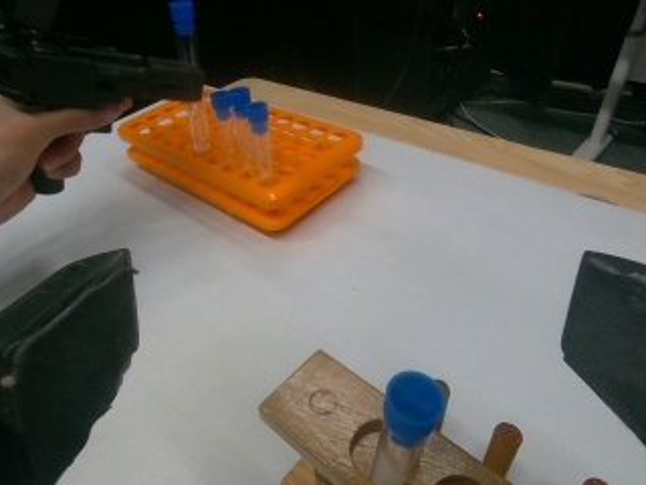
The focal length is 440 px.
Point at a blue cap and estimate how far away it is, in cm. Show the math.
Location: (416, 403)
Endpoints: (388, 428), (434, 382)
Size in the image = √((434 − 388)² + (428 − 382)²) = 65 px
Physical size ≈ 1.8 cm
Depth = focal length × physical size ÷ size in the image = 440 × 1.8 ÷ 65 = 12.2 cm
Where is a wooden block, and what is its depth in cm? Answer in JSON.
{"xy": [321, 409], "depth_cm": 16.1}
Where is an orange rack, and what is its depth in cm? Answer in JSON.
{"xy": [315, 146], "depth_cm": 39.4}
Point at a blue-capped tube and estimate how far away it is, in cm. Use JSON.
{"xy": [198, 116], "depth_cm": 36.9}
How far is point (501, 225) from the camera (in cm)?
35.7
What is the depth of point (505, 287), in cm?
30.7
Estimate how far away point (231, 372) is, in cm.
27.6
